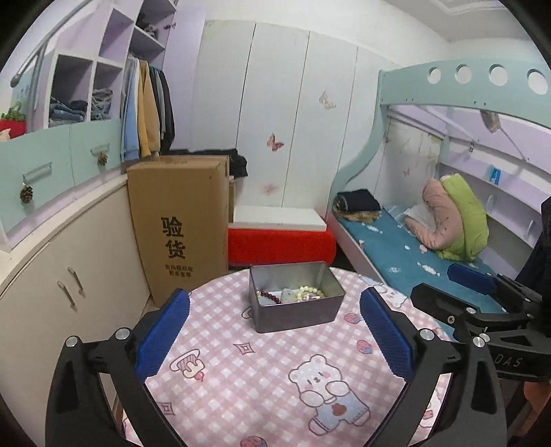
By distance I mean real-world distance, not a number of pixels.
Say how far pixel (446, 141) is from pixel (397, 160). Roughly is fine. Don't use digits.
Two feet.
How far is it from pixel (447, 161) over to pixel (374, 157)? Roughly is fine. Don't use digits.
Three feet.
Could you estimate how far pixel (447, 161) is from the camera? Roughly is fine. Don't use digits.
Five feet.
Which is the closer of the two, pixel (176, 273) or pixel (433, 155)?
Pixel (176, 273).
